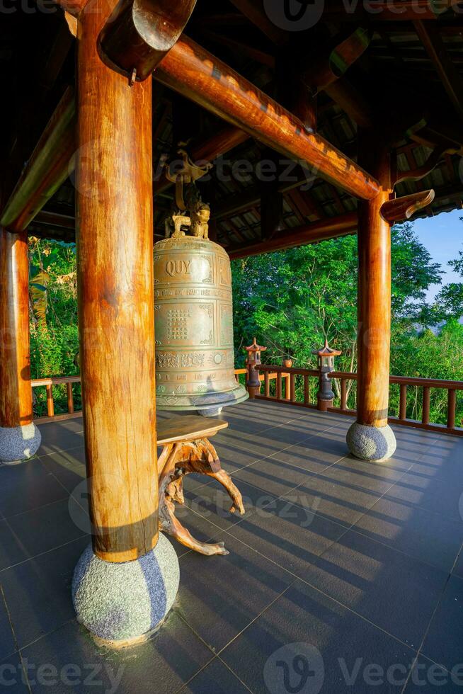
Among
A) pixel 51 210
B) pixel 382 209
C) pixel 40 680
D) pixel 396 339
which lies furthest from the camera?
pixel 396 339

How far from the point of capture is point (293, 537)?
236cm

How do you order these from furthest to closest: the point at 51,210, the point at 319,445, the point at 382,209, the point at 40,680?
the point at 51,210, the point at 319,445, the point at 382,209, the point at 40,680

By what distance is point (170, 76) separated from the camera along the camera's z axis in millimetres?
1711

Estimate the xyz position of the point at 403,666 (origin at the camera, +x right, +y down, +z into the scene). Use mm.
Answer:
(783, 1448, 1430)

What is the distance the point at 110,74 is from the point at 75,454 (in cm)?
399

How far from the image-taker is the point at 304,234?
15.6ft

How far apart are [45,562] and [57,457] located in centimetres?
205

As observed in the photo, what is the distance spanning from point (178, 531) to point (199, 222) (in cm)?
206

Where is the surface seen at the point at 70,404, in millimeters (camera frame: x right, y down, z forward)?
(-3070, 1086, 6004)

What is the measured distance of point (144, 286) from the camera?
1.54 meters

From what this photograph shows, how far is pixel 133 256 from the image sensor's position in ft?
4.89

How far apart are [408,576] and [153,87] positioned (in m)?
5.21

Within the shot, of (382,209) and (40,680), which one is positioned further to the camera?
(382,209)

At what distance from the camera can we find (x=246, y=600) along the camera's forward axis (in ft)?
5.88

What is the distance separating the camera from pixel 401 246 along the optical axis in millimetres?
12344

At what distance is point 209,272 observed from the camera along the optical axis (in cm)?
209

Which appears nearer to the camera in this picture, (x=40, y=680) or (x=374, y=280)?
(x=40, y=680)

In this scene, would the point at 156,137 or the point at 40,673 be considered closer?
the point at 40,673

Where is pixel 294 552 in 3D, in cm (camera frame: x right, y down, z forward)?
(44, 143, 219)

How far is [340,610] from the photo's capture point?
172 centimetres

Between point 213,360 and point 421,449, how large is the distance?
3.38 m

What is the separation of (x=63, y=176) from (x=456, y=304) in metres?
14.7
